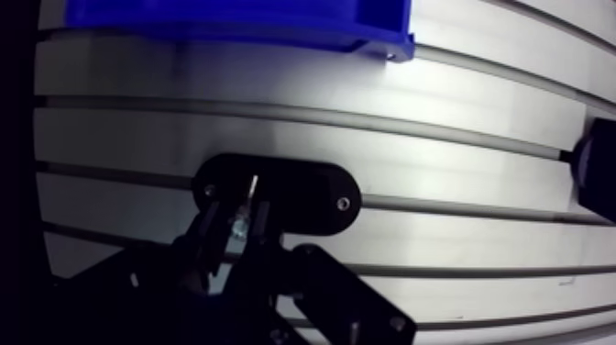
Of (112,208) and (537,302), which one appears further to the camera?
(537,302)

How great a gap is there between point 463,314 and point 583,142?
0.554ft

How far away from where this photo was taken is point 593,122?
210mm

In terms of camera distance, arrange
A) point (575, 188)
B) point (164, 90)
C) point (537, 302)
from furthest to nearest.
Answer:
point (537, 302), point (575, 188), point (164, 90)

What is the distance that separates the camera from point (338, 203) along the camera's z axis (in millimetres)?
212

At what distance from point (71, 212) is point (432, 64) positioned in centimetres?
27.6

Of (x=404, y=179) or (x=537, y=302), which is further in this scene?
(x=537, y=302)

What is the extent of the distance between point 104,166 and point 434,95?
0.225m

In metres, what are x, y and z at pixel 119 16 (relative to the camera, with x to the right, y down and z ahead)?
(-0.081, -0.073, 0.126)

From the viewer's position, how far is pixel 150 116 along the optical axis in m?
0.208

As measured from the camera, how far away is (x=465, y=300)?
0.246m

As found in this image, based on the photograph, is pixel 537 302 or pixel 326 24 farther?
pixel 537 302

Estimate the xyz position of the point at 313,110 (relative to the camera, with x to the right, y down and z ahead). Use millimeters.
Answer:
(5, -44, 215)

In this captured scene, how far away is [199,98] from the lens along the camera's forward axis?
0.675 ft

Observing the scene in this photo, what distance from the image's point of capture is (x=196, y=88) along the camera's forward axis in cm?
20.4

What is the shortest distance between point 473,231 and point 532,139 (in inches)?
3.17

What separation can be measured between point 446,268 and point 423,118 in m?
0.115

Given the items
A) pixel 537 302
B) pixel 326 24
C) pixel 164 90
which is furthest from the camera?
pixel 537 302

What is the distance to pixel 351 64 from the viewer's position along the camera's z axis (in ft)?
0.664

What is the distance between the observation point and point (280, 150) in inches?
8.46

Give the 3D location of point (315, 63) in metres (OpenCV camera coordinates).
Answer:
(0.007, -0.071, 0.202)

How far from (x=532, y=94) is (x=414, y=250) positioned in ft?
0.464

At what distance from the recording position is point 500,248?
0.235 meters
